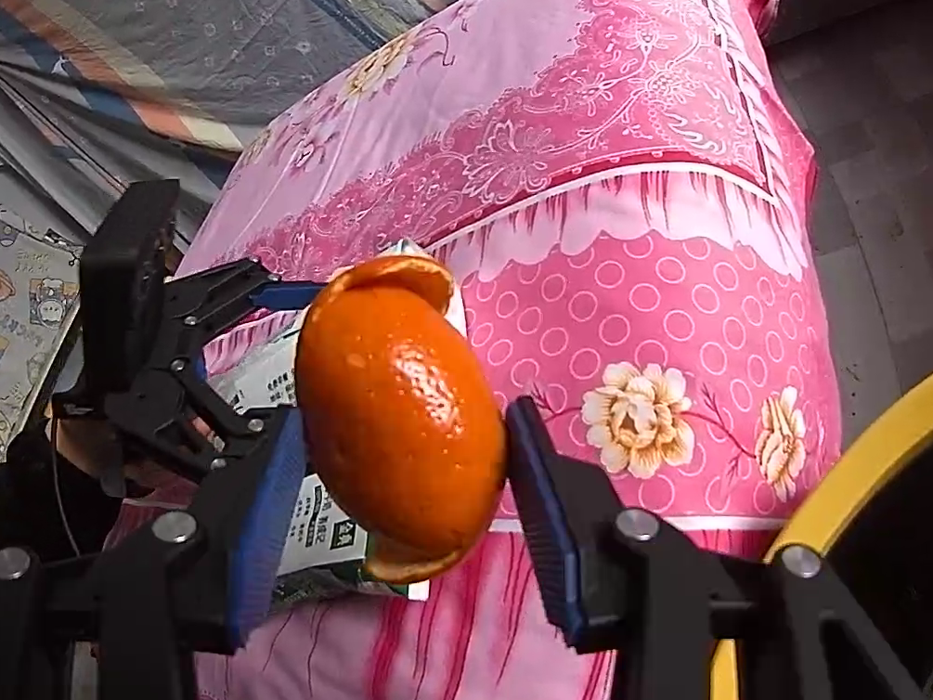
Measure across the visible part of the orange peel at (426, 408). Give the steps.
True size: about 4.0 cm
Endpoints: (310, 454), (491, 384)
Size in the image = sqrt((491 - 310)^2 + (454 - 384)^2) = 194 px
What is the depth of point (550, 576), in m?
0.08
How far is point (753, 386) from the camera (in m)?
0.22
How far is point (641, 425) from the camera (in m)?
0.21
